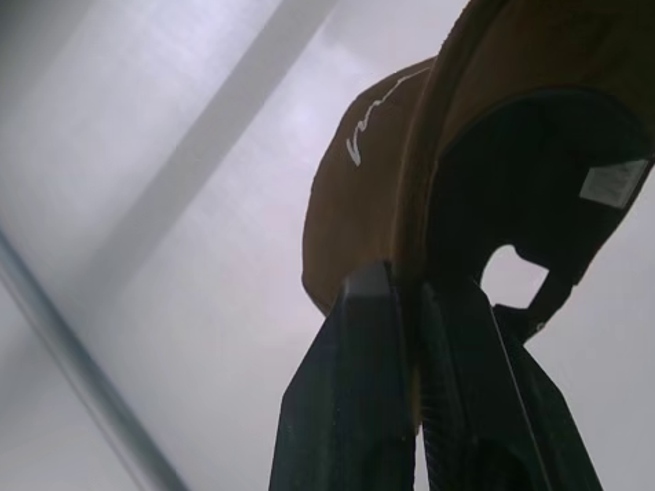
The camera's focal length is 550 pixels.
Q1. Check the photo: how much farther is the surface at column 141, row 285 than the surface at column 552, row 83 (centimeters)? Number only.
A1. 65.9

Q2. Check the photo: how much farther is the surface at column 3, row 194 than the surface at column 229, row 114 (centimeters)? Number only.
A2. 16.7

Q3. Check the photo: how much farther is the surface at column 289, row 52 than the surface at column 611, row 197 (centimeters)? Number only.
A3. 55.6

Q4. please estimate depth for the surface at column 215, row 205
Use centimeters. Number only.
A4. 74.3

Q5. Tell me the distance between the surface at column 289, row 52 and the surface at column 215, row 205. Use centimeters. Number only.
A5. 22.6

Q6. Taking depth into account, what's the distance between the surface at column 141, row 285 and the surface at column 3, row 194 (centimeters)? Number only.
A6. 33.1

